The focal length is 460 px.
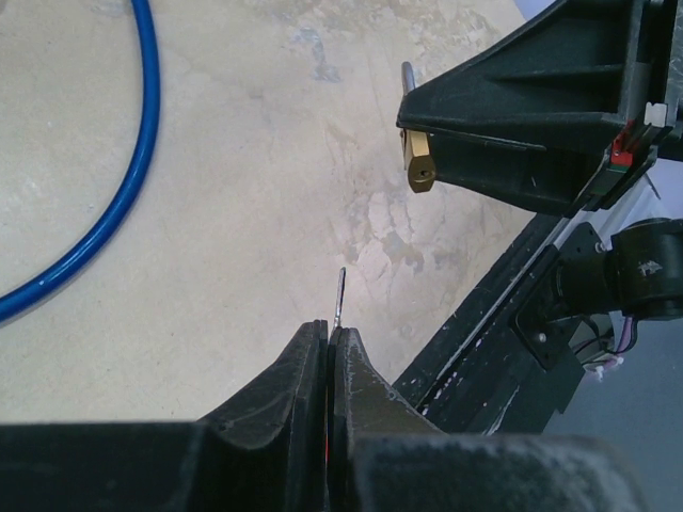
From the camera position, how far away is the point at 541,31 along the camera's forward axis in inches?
7.08

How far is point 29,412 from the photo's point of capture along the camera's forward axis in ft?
0.847

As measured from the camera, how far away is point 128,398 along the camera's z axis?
28.3 cm

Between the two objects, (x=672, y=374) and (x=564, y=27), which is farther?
(x=672, y=374)

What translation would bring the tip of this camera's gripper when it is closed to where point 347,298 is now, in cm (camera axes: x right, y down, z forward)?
(0.8, 0.9, 22.7)

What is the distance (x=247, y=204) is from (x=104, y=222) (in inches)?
3.92

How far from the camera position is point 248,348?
326mm

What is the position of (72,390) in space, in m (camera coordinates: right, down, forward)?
(-0.157, 0.079, 0.270)

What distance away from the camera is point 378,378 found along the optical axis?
3.80 inches

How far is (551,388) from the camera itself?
17.96 inches

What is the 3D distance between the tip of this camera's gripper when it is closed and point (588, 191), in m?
0.134

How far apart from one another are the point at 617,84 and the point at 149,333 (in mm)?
283

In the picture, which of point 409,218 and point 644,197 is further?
point 644,197

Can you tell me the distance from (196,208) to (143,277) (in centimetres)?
6.2

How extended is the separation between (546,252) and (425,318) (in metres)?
0.190

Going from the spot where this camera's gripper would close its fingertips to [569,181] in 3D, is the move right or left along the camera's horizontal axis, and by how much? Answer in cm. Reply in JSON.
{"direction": "right", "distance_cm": 11.0}

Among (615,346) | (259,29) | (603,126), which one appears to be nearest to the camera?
(603,126)

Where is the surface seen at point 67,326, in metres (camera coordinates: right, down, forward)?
(-0.163, 0.042, 0.276)

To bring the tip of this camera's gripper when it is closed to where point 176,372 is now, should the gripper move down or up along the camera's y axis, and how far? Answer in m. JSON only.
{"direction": "down", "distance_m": 0.050}

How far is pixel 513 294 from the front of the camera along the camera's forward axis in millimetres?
465

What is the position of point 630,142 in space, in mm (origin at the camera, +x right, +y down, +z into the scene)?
(108, -42, 167)

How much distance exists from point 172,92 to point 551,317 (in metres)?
0.413

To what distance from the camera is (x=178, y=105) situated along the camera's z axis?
343mm

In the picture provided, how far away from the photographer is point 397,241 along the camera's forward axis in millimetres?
414

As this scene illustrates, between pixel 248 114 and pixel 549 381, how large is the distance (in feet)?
1.258

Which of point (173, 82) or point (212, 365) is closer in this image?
point (212, 365)

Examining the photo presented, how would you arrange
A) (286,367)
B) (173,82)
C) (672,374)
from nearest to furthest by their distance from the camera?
1. (286,367)
2. (173,82)
3. (672,374)
